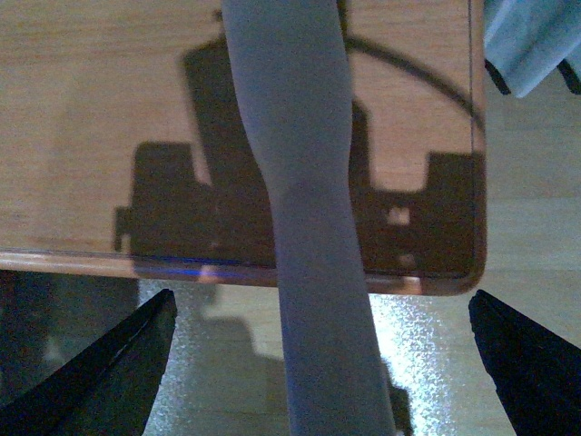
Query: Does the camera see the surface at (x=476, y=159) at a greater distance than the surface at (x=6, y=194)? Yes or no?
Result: no
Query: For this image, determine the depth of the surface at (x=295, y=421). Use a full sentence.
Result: The surface at (x=295, y=421) lies at roughly 8.7 cm from the camera.
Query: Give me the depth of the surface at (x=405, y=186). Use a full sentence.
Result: Looking through the camera, the surface at (x=405, y=186) is about 16.6 cm away.
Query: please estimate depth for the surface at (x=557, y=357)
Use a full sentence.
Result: The distance from the camera to the surface at (x=557, y=357) is 7.2 cm.
